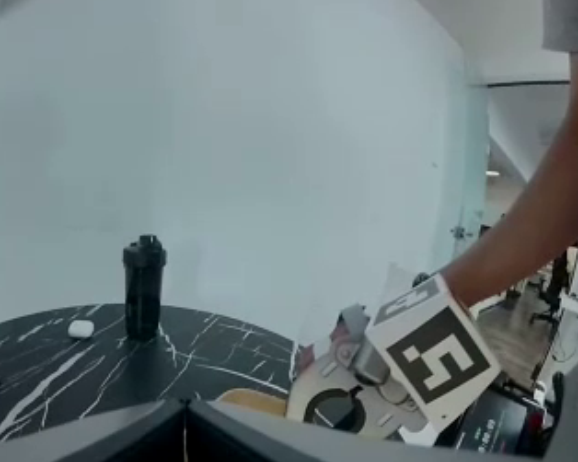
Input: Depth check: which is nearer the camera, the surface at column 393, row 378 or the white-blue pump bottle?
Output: I don't see the white-blue pump bottle anywhere in the frame.
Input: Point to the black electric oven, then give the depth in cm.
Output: I don't see any black electric oven in this image.
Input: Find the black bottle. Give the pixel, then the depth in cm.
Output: column 142, row 286, 47 centimeters
